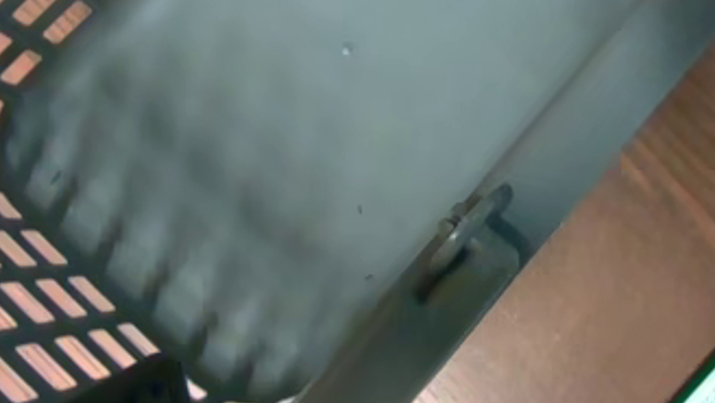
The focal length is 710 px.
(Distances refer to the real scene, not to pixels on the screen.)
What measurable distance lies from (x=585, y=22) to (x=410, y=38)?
0.340 feet

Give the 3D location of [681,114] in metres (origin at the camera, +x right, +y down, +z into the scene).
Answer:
(0.194, -0.052, 0.398)

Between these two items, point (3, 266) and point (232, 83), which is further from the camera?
point (232, 83)

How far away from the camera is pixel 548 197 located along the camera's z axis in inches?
6.90

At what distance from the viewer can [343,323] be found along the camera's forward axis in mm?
393

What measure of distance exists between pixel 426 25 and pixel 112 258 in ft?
0.714

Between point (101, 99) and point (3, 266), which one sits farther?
point (101, 99)

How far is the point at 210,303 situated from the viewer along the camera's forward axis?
0.408 metres

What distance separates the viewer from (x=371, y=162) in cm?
40.6

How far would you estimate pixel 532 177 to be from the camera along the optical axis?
177 millimetres

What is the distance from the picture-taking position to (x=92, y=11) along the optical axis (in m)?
0.428

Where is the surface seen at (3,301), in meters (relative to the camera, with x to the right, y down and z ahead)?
(-0.150, 0.042, 0.342)

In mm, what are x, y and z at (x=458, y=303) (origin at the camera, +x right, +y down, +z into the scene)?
(26, 25, 177)

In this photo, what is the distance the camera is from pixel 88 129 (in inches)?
17.14

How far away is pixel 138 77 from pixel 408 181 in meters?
0.170

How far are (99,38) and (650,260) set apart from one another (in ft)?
1.134

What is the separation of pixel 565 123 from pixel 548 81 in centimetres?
23.1

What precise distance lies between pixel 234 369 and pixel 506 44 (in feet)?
0.767

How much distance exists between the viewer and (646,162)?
0.398m

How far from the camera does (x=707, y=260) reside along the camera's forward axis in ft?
1.257
